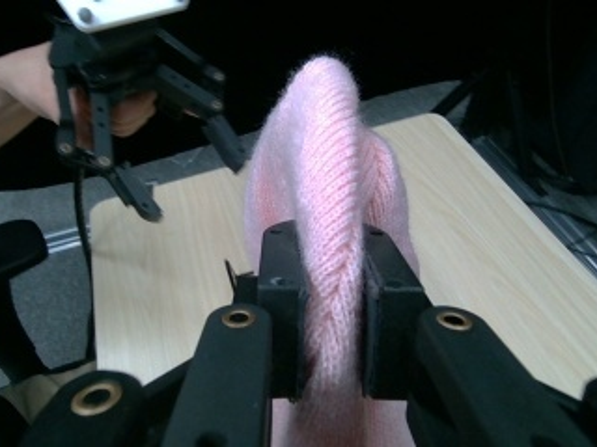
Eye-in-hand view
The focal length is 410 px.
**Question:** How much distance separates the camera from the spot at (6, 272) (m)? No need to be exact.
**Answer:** Estimated at 0.49 m.

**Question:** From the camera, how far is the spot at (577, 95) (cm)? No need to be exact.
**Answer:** 132 cm from the camera.

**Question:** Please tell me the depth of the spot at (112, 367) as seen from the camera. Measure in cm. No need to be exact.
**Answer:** It's about 45 cm away.

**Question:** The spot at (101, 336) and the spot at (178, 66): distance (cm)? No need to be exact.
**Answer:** Around 35 cm.

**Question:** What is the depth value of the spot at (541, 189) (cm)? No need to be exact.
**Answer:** Approximately 149 cm.

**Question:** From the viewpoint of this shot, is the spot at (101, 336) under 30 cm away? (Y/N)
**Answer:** N.

